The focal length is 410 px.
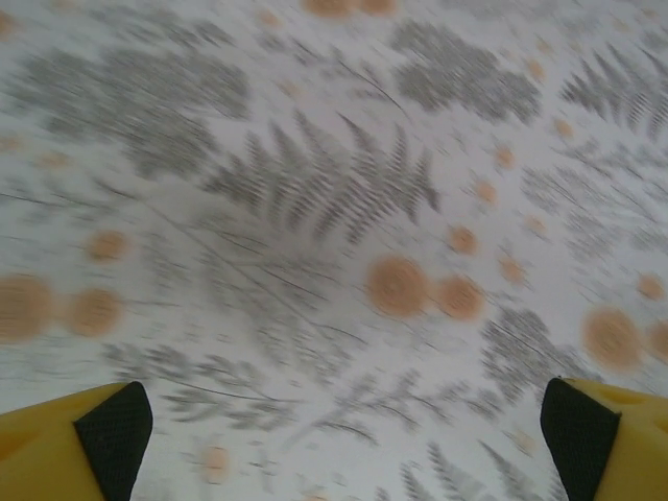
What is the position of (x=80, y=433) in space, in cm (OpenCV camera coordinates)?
(-4.5, 3.2, 7.0)

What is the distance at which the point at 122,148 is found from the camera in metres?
0.260

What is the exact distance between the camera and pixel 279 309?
0.790ft

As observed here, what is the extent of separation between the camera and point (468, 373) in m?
0.244

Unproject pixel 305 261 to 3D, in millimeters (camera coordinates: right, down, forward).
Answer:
(-20, 6, 252)

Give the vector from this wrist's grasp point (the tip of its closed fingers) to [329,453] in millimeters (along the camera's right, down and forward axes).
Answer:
(-6, 75, 125)

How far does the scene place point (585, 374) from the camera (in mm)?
253

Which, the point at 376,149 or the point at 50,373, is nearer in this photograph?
the point at 50,373

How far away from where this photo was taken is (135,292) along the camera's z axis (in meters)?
0.232

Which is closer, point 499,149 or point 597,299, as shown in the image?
point 597,299

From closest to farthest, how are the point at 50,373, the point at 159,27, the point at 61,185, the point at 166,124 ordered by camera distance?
the point at 50,373 < the point at 61,185 < the point at 166,124 < the point at 159,27

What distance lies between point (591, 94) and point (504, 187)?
13.0 cm

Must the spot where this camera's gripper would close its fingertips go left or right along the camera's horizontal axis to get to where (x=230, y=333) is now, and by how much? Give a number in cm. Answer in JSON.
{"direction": "left", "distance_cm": 6.3}

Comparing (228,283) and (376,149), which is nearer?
(228,283)

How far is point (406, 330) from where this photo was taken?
0.247 m

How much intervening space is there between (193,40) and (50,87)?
0.101m

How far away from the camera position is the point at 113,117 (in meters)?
0.266

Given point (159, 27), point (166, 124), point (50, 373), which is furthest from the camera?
point (159, 27)

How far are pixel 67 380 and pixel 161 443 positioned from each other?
0.060 m

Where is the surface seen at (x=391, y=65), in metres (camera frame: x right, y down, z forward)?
(0.042, -0.144, 0.313)

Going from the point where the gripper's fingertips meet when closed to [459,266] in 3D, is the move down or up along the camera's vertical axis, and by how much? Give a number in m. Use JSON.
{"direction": "up", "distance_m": 0.024}

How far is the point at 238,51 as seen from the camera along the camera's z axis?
0.297 m

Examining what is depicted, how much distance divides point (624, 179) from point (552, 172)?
61 millimetres

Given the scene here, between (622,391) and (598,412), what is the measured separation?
11 mm

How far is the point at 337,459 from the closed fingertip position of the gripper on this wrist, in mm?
147

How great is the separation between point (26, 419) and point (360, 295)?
0.191m

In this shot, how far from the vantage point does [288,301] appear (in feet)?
0.797
